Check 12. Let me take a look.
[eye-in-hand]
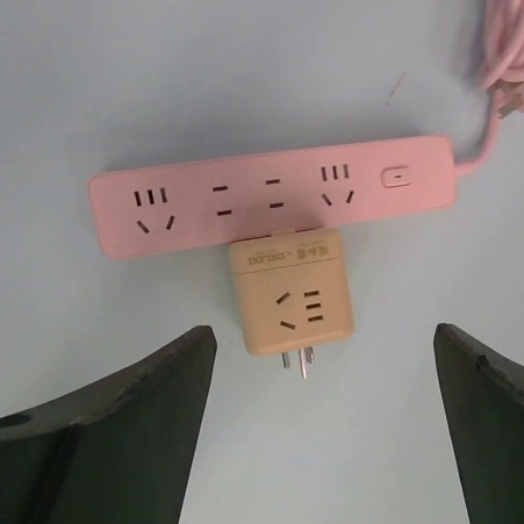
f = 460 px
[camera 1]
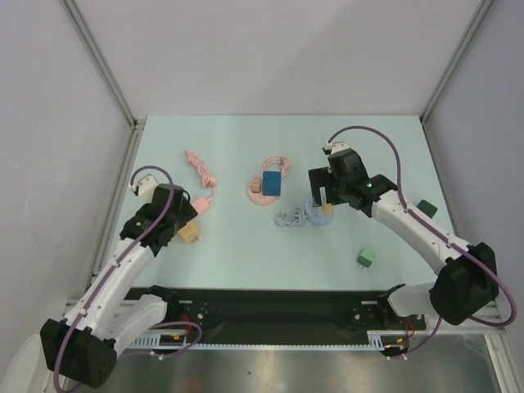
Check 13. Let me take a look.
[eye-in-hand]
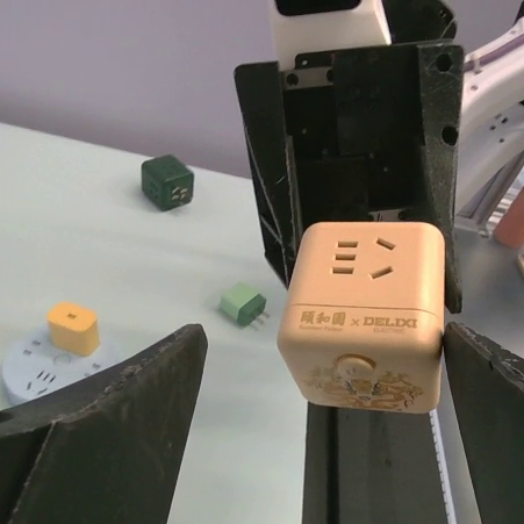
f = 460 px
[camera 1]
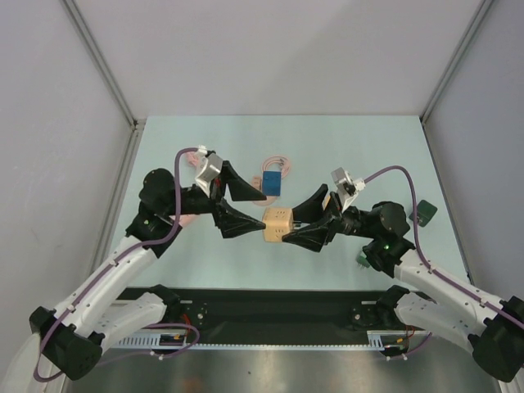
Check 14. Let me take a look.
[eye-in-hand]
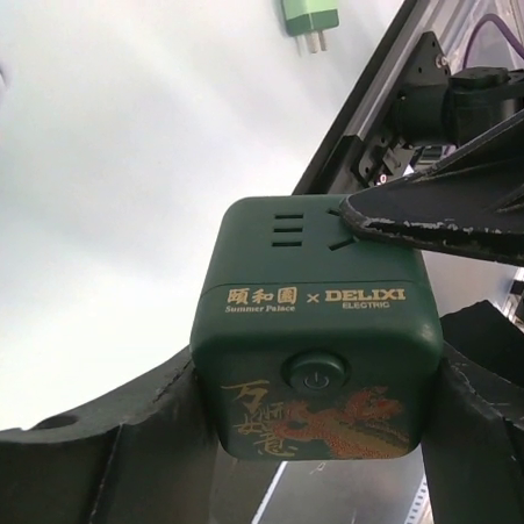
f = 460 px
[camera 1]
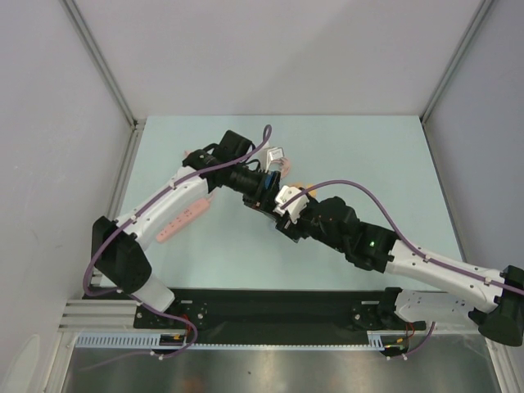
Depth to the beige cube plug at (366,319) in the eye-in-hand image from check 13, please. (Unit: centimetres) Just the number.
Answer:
14.9
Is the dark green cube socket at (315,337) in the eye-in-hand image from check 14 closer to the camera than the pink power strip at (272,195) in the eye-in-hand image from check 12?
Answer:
yes
